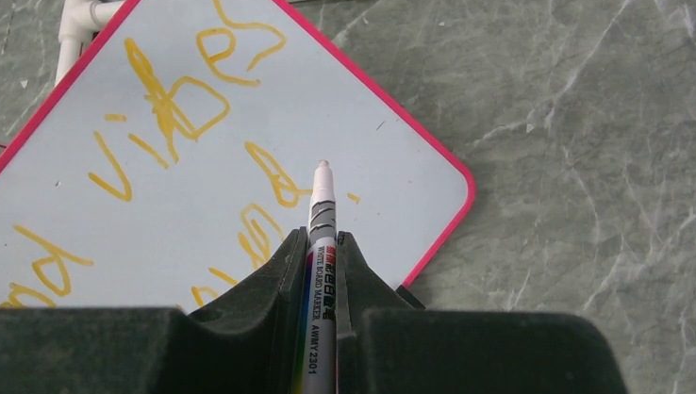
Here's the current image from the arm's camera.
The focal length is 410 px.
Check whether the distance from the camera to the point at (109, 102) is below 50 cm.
yes
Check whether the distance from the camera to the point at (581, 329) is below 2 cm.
no
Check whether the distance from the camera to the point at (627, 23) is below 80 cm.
yes
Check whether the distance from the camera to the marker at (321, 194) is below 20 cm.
yes
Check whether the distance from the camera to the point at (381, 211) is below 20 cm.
no
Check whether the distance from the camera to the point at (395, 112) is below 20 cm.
no
